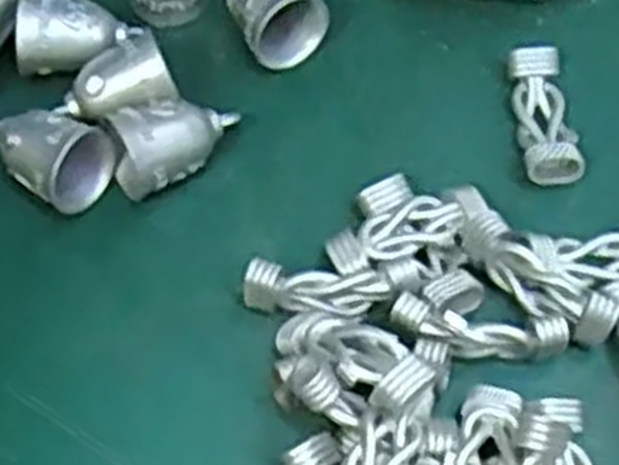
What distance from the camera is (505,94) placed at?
33.0 centimetres

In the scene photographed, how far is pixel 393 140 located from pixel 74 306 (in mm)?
104

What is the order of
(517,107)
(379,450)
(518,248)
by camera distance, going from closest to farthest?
1. (379,450)
2. (518,248)
3. (517,107)

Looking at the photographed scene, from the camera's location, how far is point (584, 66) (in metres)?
0.33

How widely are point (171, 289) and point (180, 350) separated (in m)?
0.02

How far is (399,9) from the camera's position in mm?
344

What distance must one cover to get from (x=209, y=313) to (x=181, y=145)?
0.05 meters

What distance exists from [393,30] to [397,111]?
2.9 centimetres

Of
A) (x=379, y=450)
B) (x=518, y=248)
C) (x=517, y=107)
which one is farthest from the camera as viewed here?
(x=517, y=107)

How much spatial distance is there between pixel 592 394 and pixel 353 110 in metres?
0.11

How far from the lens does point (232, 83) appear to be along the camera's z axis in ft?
1.09

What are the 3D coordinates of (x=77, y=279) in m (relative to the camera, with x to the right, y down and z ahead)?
(-0.064, 0.013, 0.301)

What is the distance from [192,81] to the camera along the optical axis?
0.33m

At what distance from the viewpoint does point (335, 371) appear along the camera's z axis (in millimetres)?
264

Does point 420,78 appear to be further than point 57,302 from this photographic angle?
Yes

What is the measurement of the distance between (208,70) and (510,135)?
0.304 feet

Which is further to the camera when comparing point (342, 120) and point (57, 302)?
point (342, 120)

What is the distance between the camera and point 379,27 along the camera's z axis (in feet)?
1.12

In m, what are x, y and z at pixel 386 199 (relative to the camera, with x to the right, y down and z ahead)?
(0.021, -0.009, 0.301)

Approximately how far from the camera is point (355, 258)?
0.963 feet

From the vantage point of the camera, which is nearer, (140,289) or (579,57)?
(140,289)

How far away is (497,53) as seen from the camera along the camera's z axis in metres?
0.34

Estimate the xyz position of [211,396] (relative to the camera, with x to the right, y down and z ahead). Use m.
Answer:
(-0.026, 0.043, 0.286)
